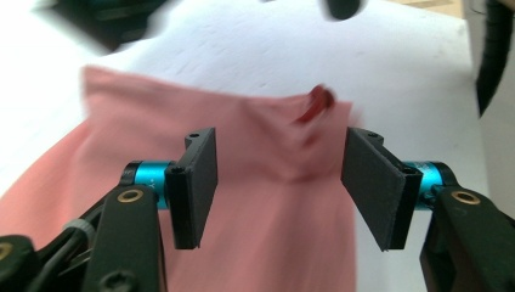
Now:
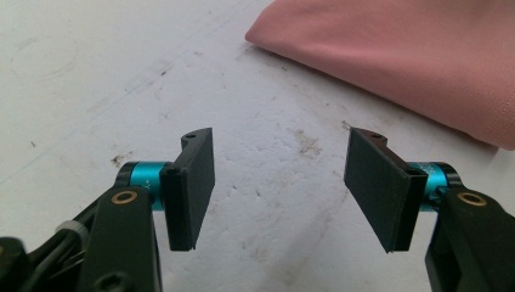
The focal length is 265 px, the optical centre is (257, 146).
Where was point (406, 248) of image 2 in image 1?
on the gripper
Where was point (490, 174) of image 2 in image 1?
out of view
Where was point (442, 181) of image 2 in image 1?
on the gripper
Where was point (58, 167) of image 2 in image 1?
out of view
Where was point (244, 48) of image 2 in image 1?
out of view
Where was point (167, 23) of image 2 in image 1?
out of view
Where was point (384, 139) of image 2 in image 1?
on the gripper
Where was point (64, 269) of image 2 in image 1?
on the gripper
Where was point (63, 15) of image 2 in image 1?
out of view
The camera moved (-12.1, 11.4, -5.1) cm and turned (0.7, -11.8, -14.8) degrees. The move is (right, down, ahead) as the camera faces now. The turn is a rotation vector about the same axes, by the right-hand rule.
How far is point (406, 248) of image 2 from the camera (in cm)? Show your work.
Match in image 1: it moves with the camera, so can't triangulate
Estimated depth ≈ 7.9 cm
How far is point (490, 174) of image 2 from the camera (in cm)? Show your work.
Match in image 1: out of view, so can't triangulate
Estimated depth ≈ 15.6 cm
